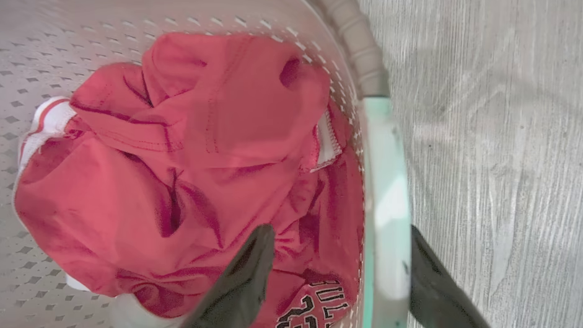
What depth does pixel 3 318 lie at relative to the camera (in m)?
0.22

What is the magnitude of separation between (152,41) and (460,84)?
0.22 m

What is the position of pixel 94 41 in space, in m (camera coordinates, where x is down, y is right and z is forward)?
(-0.074, -0.118, 0.200)

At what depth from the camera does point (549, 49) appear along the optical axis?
20.9cm

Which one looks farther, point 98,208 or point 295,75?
point 98,208

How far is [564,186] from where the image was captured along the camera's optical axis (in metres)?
0.21

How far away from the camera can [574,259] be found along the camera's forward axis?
0.678ft

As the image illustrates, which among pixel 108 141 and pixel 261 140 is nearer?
pixel 261 140

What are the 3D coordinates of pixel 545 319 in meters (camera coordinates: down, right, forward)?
(0.126, 0.206, 0.213)

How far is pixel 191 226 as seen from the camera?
0.19m

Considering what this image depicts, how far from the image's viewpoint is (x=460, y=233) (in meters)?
0.23

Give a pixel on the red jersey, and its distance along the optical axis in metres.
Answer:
(184, 165), 0.180 metres

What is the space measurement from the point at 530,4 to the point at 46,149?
1.200ft

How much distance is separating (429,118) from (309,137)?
122 mm

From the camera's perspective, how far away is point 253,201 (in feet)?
0.57

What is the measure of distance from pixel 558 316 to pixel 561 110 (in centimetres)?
16.6

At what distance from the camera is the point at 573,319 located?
20.6cm

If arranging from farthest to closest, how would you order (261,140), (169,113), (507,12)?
(507,12) → (169,113) → (261,140)
